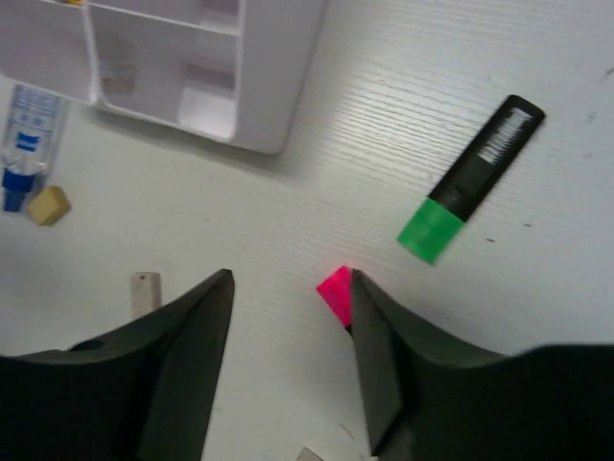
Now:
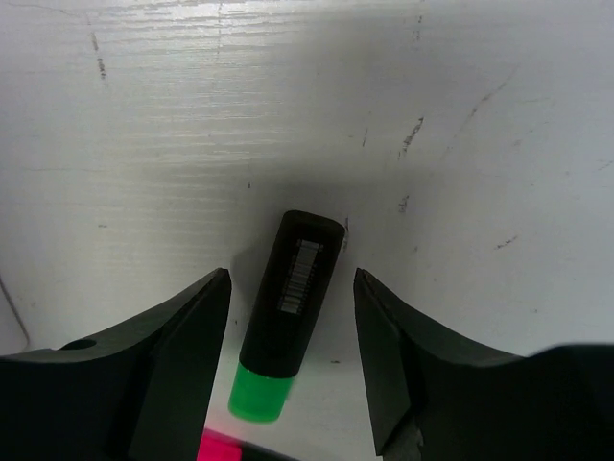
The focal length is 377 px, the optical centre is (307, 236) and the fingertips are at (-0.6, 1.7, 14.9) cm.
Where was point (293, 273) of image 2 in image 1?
[501, 131]
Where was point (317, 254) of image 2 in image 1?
[524, 121]
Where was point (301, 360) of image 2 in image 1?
[473, 213]
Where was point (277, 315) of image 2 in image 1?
[475, 161]
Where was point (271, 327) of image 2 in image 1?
[467, 169]
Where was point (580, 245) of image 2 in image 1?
out of view
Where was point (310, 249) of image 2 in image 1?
[520, 116]
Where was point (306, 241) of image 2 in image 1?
[519, 110]
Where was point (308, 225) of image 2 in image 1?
[524, 101]
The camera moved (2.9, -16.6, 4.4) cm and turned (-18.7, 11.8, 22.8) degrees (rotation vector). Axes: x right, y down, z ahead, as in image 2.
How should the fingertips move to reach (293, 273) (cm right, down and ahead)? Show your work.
In image 1: (501, 131)
Lens distortion: small
Corrected for the turn = (501, 131) rotated by (18.7, -11.8, -22.8) degrees = (353, -68)
Shift in y = -68 - 273 = -341 px
Pixels from centre = -68 - 236 = -304 px
Depth = (focal length * move down - pixels from centre * move ahead) / shift = (377 * (-16.6) - (-304) * 4.4) / (-341) = (-6258.2 - (-1337.6)) / (-341) = -4920.6 / (-341) = 14.4 cm
Right of the camera = (x - centre x) * depth / focal length = (293 - 307) * 14.4 / 377 = -0.5 cm
Down from the camera = (y - centre y) * depth / focal length = (273 - 236) * 14.4 / 377 = 1.4 cm
Offset = (right, down, depth) - fingertips = (-0.5, 1.4, 14.4) - (-0.6, 1.7, 14.9) = (0.1, -0.3, -0.5) cm
Between the fingers? yes
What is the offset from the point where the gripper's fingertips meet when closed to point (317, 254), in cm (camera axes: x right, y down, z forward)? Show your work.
In image 1: (524, 121)
Lens distortion: small
Corrected for the turn = (524, 121) rotated by (18.7, -11.8, -22.8) degrees = (372, -89)
Shift in y = -89 - 254 = -343 px
Pixels from centre = -89 - 236 = -325 px
Depth = (focal length * move down - pixels from centre * move ahead) / shift = (377 * (-16.6) - (-325) * 4.4) / (-343) = (-6258.2 - (-1430)) / (-343) = -4828.2 / (-343) = 14.1 cm
Right of the camera = (x - centre x) * depth / focal length = (317 - 307) * 14.1 / 377 = 0.4 cm
Down from the camera = (y - centre y) * depth / focal length = (254 - 236) * 14.1 / 377 = 0.7 cm
Offset = (right, down, depth) - fingertips = (0.4, 0.7, 14.1) - (-0.6, 1.7, 14.9) = (1.0, -1.0, -0.8) cm
Between the fingers? maybe
